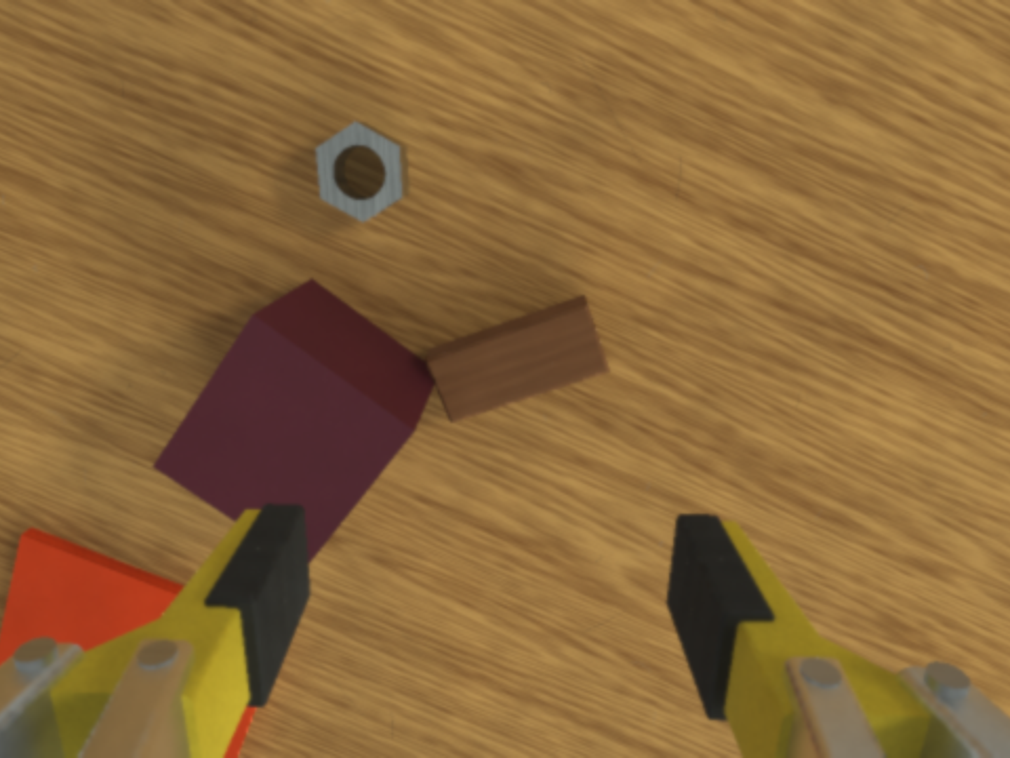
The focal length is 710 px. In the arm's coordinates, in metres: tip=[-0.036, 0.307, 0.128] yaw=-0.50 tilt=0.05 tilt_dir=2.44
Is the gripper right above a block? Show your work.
Block: at (516, 358)
Spot straight below the gripper: (510, 369)
Error right in the image: about 0.003 m
Error up in the image: about 0.004 m
Image right, in the arm's axes = (cos(yaw), sin(yaw)) = (cos(-0.50), sin(-0.50)) = (0.878, -0.479)
Image up, in the arm's axes = (-sin(yaw), cos(yaw)) = (0.479, 0.878)
Move = error right * image right + error up * image up = 0.003 * (0.878, -0.479) + 0.004 * (0.479, 0.878) = (0.005, 0.002) m
Target = tip + move = (-0.036, 0.307) + (0.005, 0.002) = (-0.031, 0.309) m
Length of the move = sqrt(0.005^2 + 0.002^2) = 0.005 m
Lined up (within 0.02 m)? 0.005 < 0.02, so yes
